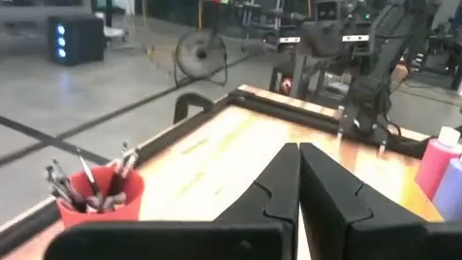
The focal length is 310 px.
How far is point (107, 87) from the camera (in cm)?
296.9
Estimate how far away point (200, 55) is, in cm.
343.8
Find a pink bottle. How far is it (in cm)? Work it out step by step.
Pixel: (442, 151)
Opposite edges: (419, 187), (455, 130)
Size in the image = √((455 - 419)² + (187 - 130)²) = 67 px
Actual size ≈ 10.9 cm
Depth = focal length × actual size / size in the image = 310 × 10.9 / 67 = 50.4 cm
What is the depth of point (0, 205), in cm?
146.4
